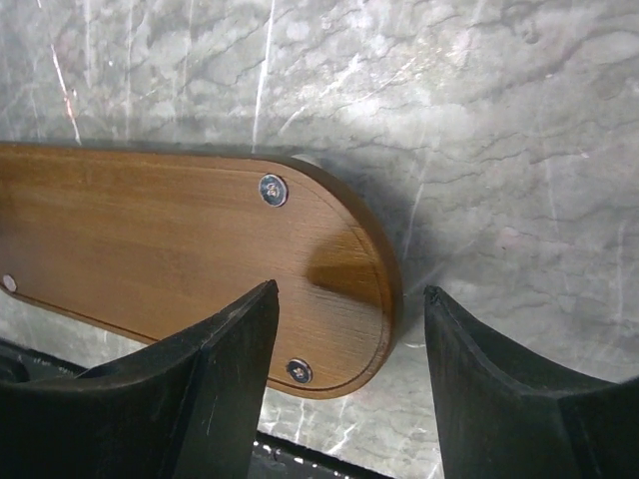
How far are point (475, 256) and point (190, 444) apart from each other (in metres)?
0.11

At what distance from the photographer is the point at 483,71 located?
130 millimetres

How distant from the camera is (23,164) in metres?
0.24

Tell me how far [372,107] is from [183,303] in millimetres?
124

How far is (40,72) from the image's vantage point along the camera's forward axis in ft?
0.82

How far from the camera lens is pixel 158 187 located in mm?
187

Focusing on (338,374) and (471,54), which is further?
(338,374)

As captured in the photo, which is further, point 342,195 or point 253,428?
point 342,195

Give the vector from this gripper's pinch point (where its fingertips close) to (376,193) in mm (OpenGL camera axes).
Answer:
(12, 36, -15)

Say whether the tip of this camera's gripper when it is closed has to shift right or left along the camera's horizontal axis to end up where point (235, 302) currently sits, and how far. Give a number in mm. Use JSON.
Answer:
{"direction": "left", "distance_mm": 34}

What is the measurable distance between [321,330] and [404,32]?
0.356ft

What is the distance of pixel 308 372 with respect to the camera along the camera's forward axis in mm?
176

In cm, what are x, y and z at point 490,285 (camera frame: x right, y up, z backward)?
(6.2, -1.7, -15.2)

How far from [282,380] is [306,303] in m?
0.04

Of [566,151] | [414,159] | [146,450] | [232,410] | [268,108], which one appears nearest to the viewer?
[146,450]

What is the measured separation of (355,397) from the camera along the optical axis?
0.681 ft

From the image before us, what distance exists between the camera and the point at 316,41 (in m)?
0.16

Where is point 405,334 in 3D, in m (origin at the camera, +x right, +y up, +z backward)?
(0.036, -0.040, -0.179)

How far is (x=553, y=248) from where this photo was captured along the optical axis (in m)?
0.14

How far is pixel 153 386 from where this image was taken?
0.07 meters

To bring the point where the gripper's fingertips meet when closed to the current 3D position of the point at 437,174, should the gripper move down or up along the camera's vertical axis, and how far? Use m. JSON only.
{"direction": "up", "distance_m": 0.041}

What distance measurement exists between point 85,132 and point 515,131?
0.729 ft

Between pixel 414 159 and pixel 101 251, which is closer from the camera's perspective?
pixel 414 159

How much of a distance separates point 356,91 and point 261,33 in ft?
0.15

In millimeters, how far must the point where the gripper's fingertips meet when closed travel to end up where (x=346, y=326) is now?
15

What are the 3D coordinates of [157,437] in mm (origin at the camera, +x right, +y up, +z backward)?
(-24, -30, -67)

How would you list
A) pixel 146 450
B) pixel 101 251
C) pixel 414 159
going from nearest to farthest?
pixel 146 450 → pixel 414 159 → pixel 101 251
